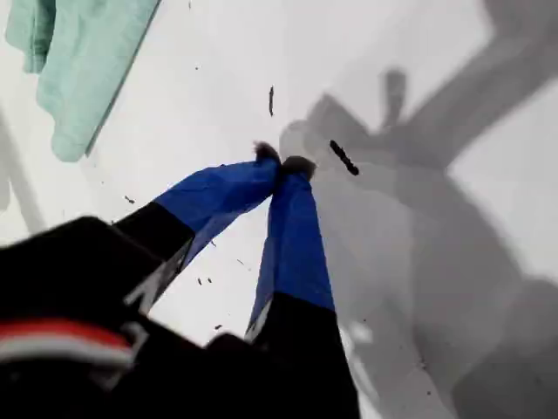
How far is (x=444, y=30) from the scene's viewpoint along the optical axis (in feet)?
0.415

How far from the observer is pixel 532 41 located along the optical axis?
114 mm

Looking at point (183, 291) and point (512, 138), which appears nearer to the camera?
point (512, 138)

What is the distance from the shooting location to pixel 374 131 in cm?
14.9

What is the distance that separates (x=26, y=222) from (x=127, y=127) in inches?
10.97

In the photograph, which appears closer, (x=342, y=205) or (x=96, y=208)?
(x=342, y=205)

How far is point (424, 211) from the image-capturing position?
5.71 inches

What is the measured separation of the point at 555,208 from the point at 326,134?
0.255 feet

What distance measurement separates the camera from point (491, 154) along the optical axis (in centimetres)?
12.7

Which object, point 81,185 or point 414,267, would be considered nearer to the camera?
point 414,267

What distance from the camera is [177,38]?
0.214 metres

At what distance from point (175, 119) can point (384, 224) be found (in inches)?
5.12

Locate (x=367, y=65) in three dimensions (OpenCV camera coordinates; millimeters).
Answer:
(31, -49, 145)

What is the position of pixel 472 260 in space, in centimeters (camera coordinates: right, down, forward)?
(6.3, 1.6, 13.9)

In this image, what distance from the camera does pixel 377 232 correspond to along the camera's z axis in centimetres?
15.9

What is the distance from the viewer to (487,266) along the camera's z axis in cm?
13.6

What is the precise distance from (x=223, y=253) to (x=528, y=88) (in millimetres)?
152

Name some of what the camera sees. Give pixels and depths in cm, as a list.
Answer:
- shirt (79, 61): 27.1 cm
